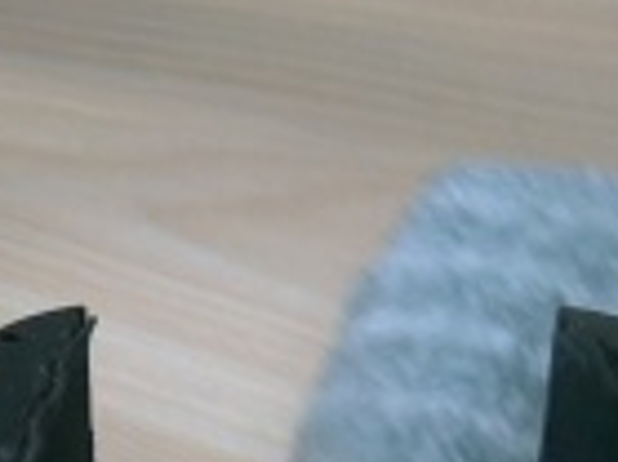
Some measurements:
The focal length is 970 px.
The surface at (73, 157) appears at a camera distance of 24.5 centimetres.
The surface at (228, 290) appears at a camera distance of 20.9 centimetres.
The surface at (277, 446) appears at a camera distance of 18.1 centimetres.
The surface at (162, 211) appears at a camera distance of 22.9 centimetres.
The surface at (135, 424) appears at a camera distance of 18.8 centimetres.
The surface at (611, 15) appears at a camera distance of 26.0 centimetres.
